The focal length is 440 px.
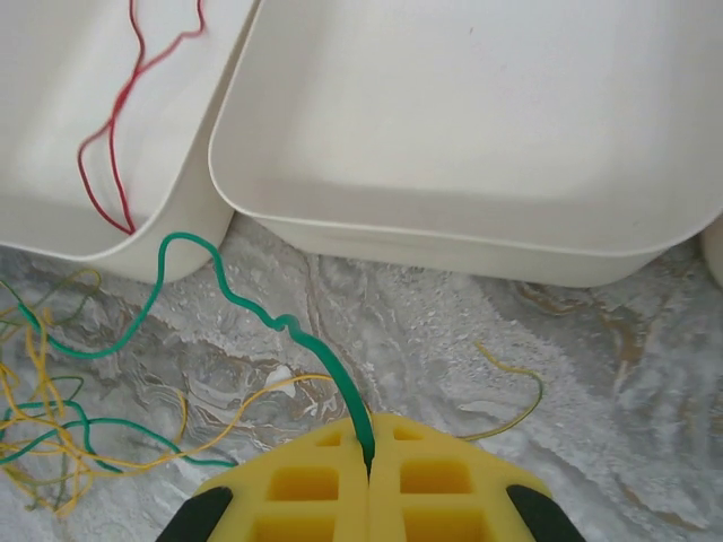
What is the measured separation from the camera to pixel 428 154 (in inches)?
11.66

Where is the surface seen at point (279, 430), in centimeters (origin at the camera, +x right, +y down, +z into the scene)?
(-5.0, 9.6, 26.4)

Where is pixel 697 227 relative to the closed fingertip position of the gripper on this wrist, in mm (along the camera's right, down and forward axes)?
(129, -53, 76)

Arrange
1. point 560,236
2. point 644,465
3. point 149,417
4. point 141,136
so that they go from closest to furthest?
point 644,465
point 560,236
point 149,417
point 141,136

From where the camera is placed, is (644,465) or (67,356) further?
(67,356)

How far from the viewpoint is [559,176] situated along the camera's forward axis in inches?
10.53

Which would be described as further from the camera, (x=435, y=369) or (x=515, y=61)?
(x=515, y=61)

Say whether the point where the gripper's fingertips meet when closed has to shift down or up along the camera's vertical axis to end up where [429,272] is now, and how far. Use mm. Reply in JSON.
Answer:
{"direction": "up", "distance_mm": 35}

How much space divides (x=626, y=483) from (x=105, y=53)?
21.05 inches

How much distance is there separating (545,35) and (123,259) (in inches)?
12.26

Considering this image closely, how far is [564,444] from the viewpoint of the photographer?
0.225 metres

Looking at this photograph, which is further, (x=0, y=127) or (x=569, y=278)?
(x=0, y=127)

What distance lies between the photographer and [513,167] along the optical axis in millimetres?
277

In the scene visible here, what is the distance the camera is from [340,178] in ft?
1.007

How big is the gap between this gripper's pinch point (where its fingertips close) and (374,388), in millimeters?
169

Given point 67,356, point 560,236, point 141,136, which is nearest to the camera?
point 560,236

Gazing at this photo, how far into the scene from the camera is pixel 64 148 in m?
0.393

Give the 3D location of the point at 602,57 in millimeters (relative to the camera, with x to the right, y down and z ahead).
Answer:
(157, -140, 286)

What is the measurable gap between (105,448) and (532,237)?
30.5 centimetres

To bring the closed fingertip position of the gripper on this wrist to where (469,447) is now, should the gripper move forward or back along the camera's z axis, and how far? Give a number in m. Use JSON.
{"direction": "back", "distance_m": 0.019}

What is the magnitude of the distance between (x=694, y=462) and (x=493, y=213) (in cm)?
16.1

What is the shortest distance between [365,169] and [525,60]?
0.437 feet

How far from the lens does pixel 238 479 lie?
0.067 m

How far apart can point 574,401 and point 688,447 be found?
0.053 metres

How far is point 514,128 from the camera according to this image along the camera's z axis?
0.939 feet

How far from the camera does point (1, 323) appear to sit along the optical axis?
34.8cm

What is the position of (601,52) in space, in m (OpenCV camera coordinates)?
(0.157, -0.144, 0.287)
